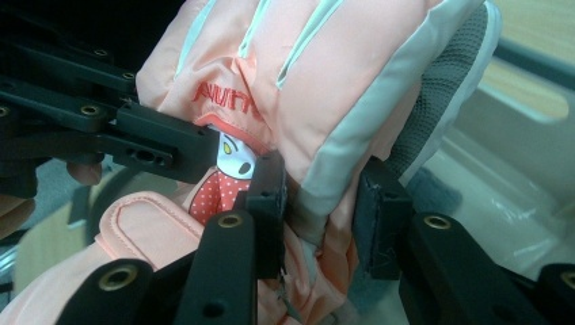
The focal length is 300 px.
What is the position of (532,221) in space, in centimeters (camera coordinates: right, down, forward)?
(16.0, 3.9, 19.0)

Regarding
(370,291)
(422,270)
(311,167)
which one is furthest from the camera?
(370,291)

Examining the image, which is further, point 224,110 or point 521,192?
point 521,192

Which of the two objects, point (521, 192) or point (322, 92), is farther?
point (521, 192)

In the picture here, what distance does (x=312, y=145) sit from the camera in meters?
0.08

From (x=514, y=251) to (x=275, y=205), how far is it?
192mm

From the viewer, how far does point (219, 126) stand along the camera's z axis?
9.8 cm

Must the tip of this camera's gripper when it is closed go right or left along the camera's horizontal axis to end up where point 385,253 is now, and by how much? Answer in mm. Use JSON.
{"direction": "right", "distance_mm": 17}

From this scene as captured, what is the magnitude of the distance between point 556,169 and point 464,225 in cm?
6.2

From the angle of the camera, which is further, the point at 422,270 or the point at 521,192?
the point at 521,192

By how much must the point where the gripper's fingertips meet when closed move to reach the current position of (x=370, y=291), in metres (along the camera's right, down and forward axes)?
(0.047, 0.080, 0.083)

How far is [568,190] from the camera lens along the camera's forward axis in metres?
0.18

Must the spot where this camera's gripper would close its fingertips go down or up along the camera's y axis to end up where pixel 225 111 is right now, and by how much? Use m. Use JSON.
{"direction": "up", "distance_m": 0.024}

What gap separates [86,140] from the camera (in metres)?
0.10

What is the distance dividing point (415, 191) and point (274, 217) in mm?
170

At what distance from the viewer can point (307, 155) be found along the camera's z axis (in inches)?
3.24

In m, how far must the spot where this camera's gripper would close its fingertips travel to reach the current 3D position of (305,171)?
0.03

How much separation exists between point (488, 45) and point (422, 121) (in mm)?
32

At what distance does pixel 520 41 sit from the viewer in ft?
0.87

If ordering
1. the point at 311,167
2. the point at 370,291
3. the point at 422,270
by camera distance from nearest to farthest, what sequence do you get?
the point at 422,270 → the point at 311,167 → the point at 370,291

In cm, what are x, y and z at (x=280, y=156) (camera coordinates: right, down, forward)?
(-0.2, -0.2, 9.1)

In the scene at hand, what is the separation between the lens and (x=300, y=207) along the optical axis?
91 mm

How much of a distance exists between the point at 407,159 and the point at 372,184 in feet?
0.13

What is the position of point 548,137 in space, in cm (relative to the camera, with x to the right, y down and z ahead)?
(15.3, -1.4, 17.1)

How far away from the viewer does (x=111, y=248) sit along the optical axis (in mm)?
82

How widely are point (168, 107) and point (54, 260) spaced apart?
0.957 feet

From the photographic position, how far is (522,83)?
9.62 inches
